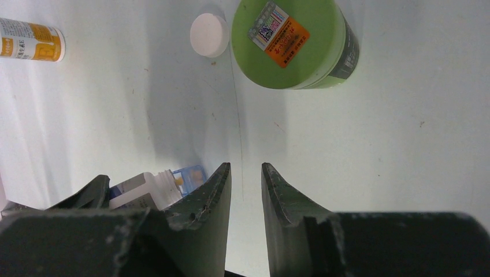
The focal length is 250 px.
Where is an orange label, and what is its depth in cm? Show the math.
Position in the image: (290, 40)
Endpoints: (274, 60), (300, 24)
Size in the image = √((300 − 274)² + (60 − 24)²) = 44 px
Real size ≈ 1.8 cm
Depth = focal length × real size / size in the image = 250 × 1.8 / 44 = 10.2 cm
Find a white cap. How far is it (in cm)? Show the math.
Position in the image: (210, 30)
Endpoints: (203, 55), (216, 15)
Size in the image = √((216 − 203)² + (55 − 15)²) = 42 px
Real size ≈ 3.8 cm
Depth = focal length × real size / size in the image = 250 × 3.8 / 42 = 22.6 cm
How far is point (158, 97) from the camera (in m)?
0.296
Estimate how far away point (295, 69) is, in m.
0.107
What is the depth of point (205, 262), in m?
0.062
